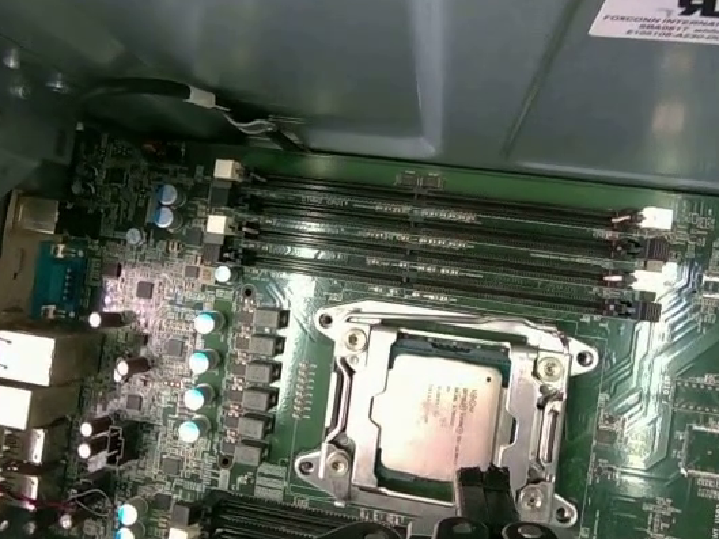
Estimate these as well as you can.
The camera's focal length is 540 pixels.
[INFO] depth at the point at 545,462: 18.2 cm
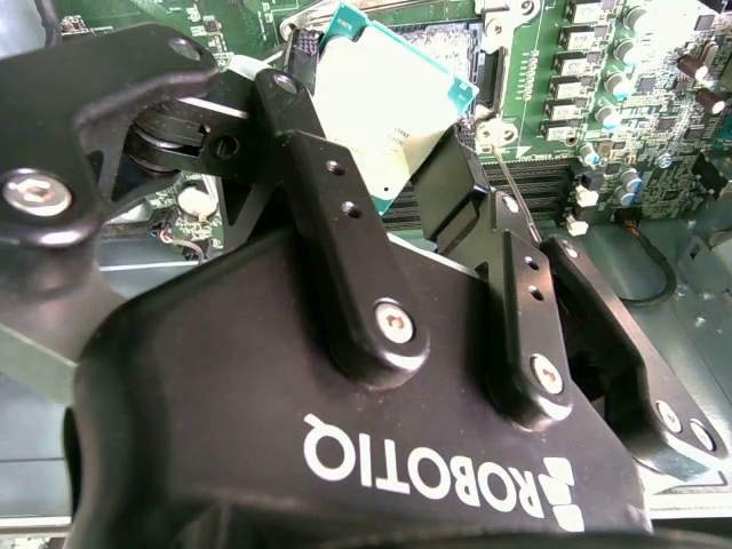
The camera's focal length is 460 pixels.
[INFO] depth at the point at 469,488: 6.6 cm
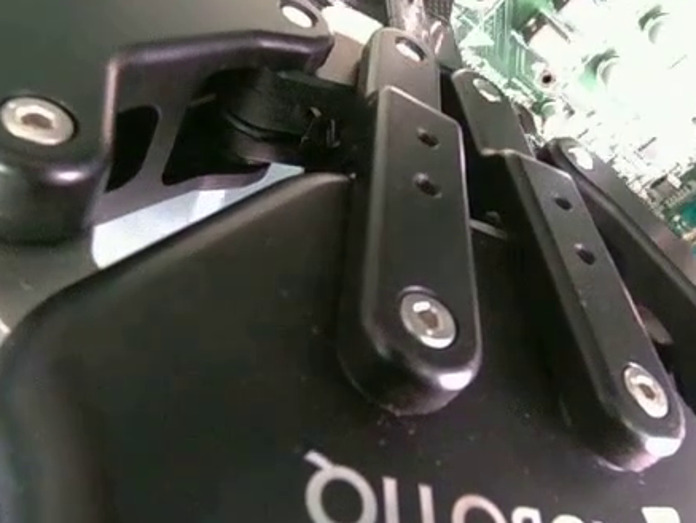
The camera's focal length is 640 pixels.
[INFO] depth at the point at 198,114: 11.8 cm
